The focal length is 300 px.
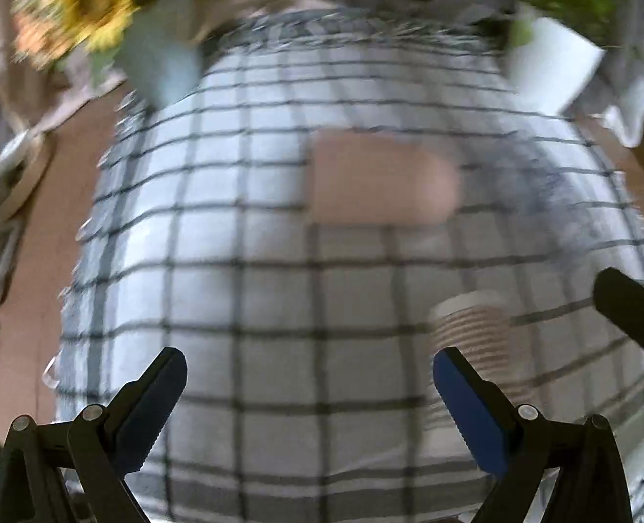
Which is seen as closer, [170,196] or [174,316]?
[174,316]

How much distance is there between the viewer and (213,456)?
0.546ft

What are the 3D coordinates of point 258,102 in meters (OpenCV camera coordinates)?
(-0.074, -0.190, 0.316)

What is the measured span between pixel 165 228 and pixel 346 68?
0.31 meters

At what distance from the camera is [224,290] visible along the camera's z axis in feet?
0.72

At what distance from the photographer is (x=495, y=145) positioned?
0.28m

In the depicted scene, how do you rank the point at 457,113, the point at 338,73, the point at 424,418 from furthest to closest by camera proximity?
the point at 338,73, the point at 457,113, the point at 424,418

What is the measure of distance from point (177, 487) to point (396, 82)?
480 mm

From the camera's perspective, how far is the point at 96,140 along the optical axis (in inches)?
12.74

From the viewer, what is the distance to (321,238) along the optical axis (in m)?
0.24

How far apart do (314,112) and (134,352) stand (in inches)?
11.69

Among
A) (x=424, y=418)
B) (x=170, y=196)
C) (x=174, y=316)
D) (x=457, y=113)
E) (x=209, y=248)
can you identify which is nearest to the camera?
(x=424, y=418)

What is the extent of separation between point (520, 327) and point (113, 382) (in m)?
0.33

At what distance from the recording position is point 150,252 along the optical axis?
232 mm

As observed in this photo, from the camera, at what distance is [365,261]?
8.91 inches

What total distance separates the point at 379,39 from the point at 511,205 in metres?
0.34

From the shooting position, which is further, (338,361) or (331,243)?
(331,243)

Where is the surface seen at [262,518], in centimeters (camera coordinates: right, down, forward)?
(-3.9, 17.8, 14.7)

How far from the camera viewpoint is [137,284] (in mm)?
221

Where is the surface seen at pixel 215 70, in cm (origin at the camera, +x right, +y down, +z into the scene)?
(-15.7, -28.9, 36.3)

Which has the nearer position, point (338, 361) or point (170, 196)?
point (338, 361)

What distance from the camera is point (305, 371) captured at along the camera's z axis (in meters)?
0.19

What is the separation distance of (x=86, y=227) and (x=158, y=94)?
0.20 m
